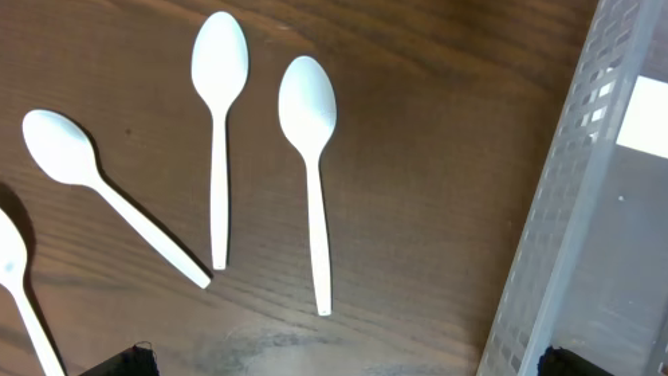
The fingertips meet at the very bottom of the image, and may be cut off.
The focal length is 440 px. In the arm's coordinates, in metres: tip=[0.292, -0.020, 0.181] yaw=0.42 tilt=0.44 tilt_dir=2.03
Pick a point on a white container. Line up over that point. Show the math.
White container: pixel (636, 289)
Going straight down, the gripper lands at: (347, 265)
Error right in the picture ≈ 0.187 m
Error up in the picture ≈ -0.015 m
Picture right, in the arm's axes = (cos(yaw), sin(yaw)) = (cos(0.42), sin(0.42)) = (0.913, 0.408)
Picture up, in the arm's axes = (-sin(yaw), cos(yaw)) = (-0.408, 0.913)
Move = error right * picture right + error up * picture up = 0.187 * (0.913, 0.408) + (-0.015) * (-0.408, 0.913) = (0.177, 0.063) m
Target = tip + move = (0.292, -0.020) + (0.177, 0.063) = (0.469, 0.043) m
Length of the move = sqrt(0.177^2 + 0.063^2) = 0.188 m
Lined up already (within 0.02 m)? 0.188 >= 0.02, so no
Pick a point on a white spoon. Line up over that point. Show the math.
White spoon: pixel (219, 63)
Going straight down, the gripper lands at: (347, 265)
Error right in the picture ≈ -0.084 m
Error up in the picture ≈ 0.131 m
Picture right, in the arm's axes = (cos(yaw), sin(yaw)) = (cos(0.42), sin(0.42)) = (0.913, 0.408)
Picture up, in the arm's axes = (-sin(yaw), cos(yaw)) = (-0.408, 0.913)
Move = error right * picture right + error up * picture up = -0.084 * (0.913, 0.408) + 0.131 * (-0.408, 0.913) = (-0.130, 0.085) m
Target = tip + move = (0.292, -0.020) + (-0.130, 0.085) = (0.162, 0.065) m
Length of the move = sqrt((-0.130)^2 + 0.085^2) = 0.155 m
Lined up already (within 0.02 m)? 0.155 >= 0.02, so no
